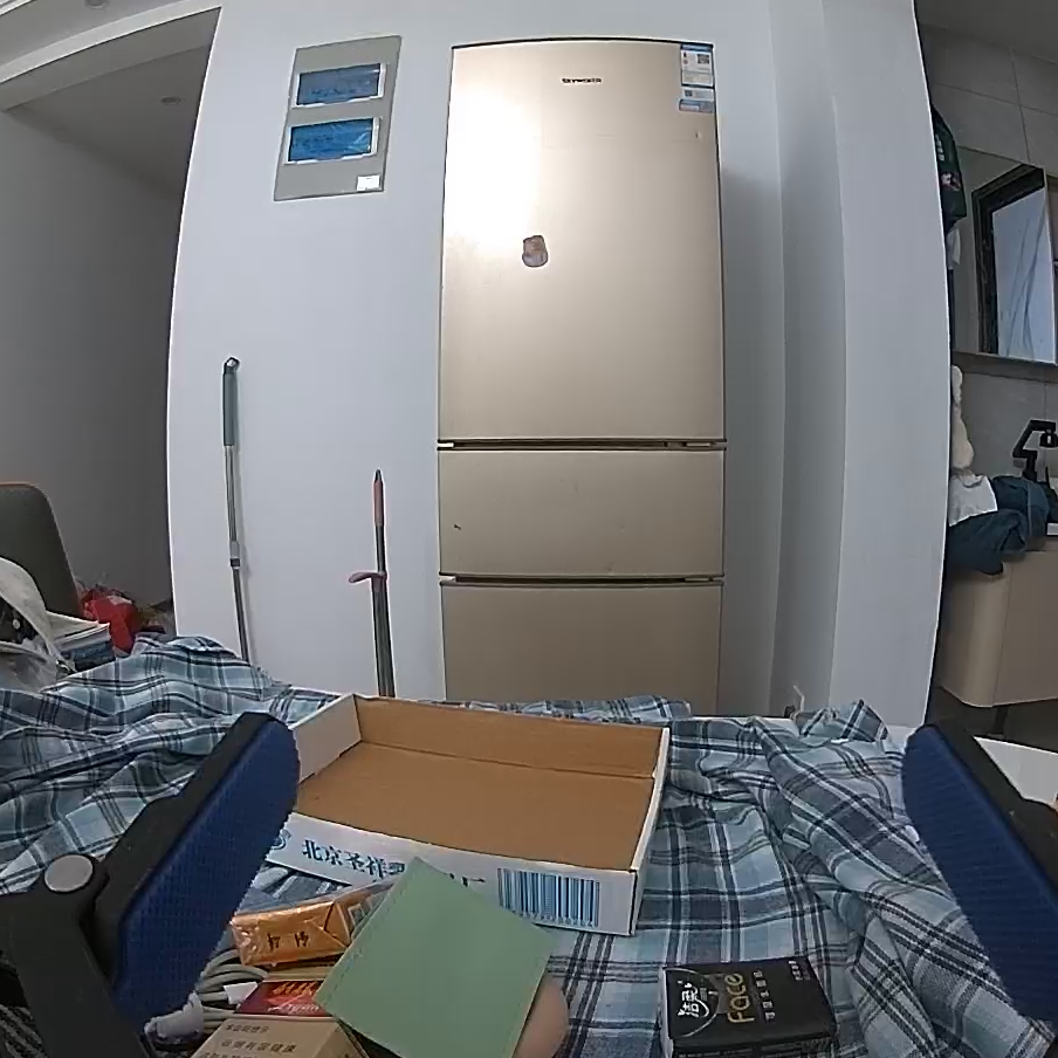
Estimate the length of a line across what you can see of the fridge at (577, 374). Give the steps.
Actual size: about 51.6 cm
Edges: (439, 373), (722, 376)
Size in pixels = sqrt((722 - 439)^2 + (376 - 373)^2) = 283 px
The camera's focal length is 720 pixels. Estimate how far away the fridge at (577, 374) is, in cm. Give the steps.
Distance = focal length * actual size / size in pixels = 720 * 51.6 / 283 = 131.3 cm
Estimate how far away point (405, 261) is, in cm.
175.4
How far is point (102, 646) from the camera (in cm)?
62.6
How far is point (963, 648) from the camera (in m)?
1.449
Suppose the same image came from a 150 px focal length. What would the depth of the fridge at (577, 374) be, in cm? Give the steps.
Distance = focal length * actual size / size in pixels = 150 * 51.6 / 283 = 27.3 cm
